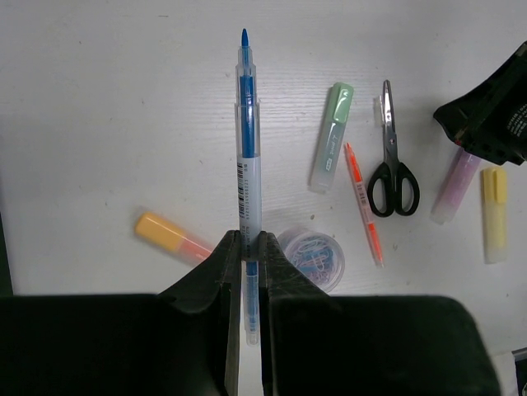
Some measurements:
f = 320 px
1. Let me know the length of the green highlighter at [335, 119]. Give it in inches. Format: JSON
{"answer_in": 4.6}
2. Estimate how far from the lens the blue pen at [248, 110] is. Give it in inches. Format: JSON
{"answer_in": 4.8}
3. gripper aperture needed for the green highlighter at [335, 119]? Give it in inches. Format: JSON
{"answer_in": 0.9}
4. How far is the thin orange pen at [356, 175] to the blue pen at [248, 110]? Give it in inches. Format: JSON
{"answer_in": 10.1}
